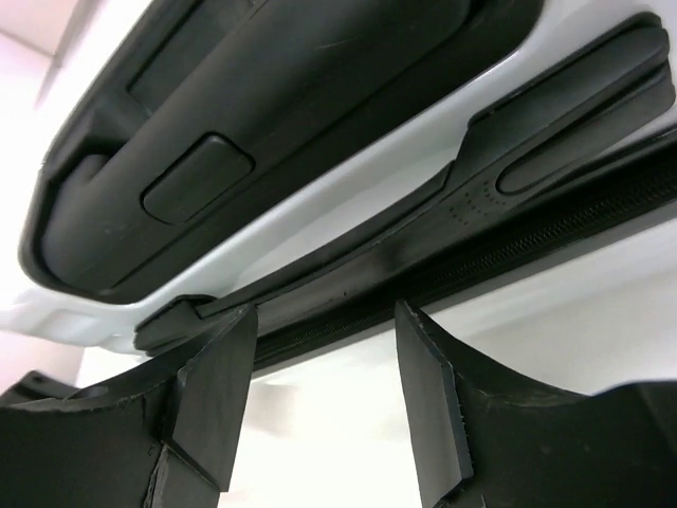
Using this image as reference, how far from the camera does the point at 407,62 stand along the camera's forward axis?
88mm

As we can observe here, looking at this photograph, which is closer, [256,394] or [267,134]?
[267,134]

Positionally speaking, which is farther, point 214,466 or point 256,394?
point 256,394

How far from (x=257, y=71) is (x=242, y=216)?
0.05 meters

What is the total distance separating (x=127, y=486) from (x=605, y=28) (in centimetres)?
12.0

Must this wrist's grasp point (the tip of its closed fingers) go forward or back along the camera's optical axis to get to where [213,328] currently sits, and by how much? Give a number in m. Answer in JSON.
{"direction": "back", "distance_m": 0.032}

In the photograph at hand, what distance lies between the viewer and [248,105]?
0.10m

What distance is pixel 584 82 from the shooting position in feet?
0.28

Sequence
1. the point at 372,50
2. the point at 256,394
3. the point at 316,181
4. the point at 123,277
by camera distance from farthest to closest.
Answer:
1. the point at 256,394
2. the point at 123,277
3. the point at 316,181
4. the point at 372,50

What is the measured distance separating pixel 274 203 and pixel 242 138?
0.03 meters

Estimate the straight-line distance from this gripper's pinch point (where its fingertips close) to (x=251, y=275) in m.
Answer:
0.04

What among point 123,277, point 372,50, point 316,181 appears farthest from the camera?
point 123,277

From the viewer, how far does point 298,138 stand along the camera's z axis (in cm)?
10.6

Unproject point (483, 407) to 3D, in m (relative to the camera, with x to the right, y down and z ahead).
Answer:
(0.021, 0.022, 0.061)

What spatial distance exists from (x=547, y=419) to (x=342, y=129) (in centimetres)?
8.1

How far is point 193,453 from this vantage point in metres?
0.09

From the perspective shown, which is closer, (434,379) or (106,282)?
(434,379)

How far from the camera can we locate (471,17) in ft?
0.26

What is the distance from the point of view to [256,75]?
0.306ft

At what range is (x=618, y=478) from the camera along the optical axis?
0.04m

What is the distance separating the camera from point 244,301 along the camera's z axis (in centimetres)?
17.2

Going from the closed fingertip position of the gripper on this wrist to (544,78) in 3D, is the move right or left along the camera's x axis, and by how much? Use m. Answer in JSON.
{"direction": "right", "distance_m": 0.050}

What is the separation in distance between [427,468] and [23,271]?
0.16m

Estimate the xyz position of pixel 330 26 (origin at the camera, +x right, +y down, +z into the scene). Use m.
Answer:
(-0.002, -0.046, 0.082)

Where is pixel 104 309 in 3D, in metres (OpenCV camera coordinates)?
(-0.105, 0.023, 0.185)

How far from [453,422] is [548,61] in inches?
3.03

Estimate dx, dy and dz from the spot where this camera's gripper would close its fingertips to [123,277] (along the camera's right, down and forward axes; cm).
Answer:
(-8.0, -1.1, 1.4)
